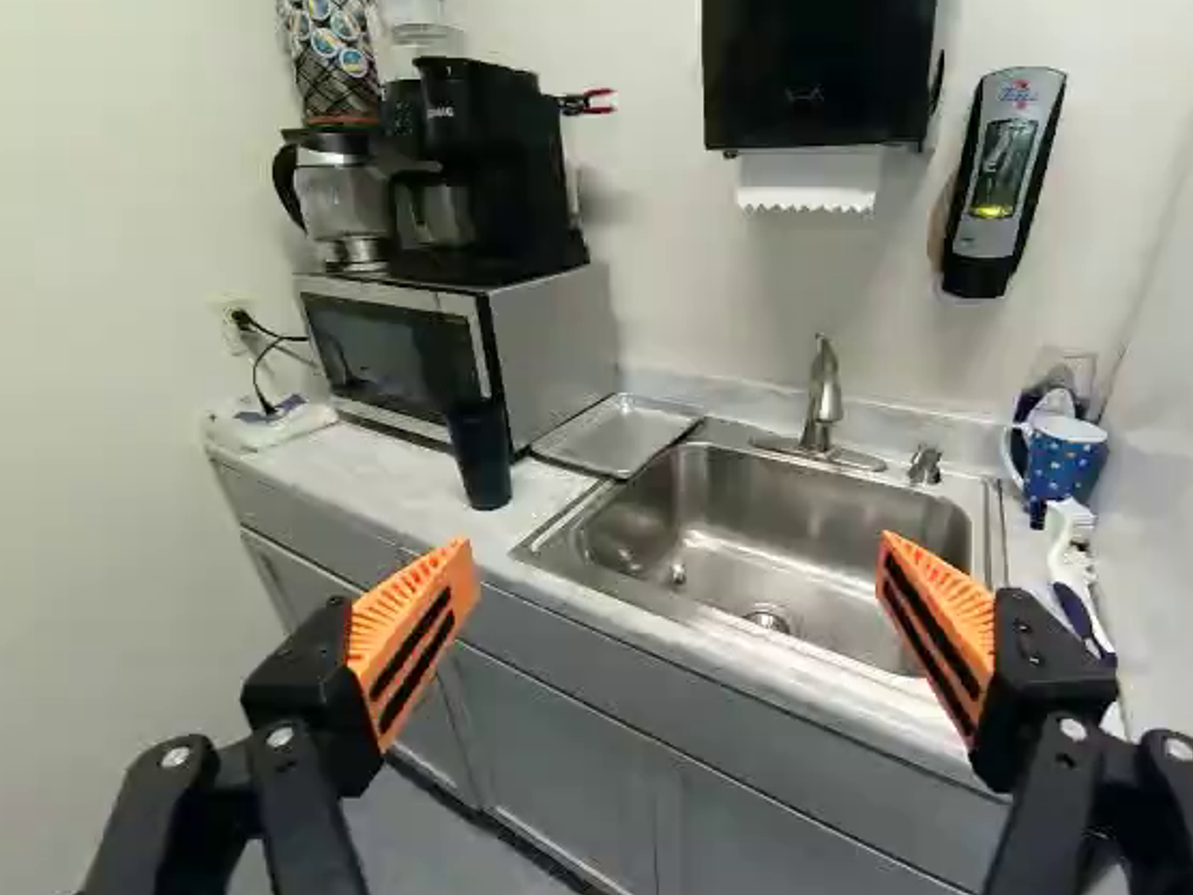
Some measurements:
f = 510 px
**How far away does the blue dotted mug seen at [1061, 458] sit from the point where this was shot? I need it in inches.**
28.8

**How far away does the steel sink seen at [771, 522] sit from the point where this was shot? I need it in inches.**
39.9

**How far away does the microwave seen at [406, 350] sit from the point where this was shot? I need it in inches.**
36.3

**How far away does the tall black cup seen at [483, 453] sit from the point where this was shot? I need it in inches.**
31.2

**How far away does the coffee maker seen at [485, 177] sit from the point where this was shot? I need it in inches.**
34.4

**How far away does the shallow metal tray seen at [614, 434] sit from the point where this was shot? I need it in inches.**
42.4

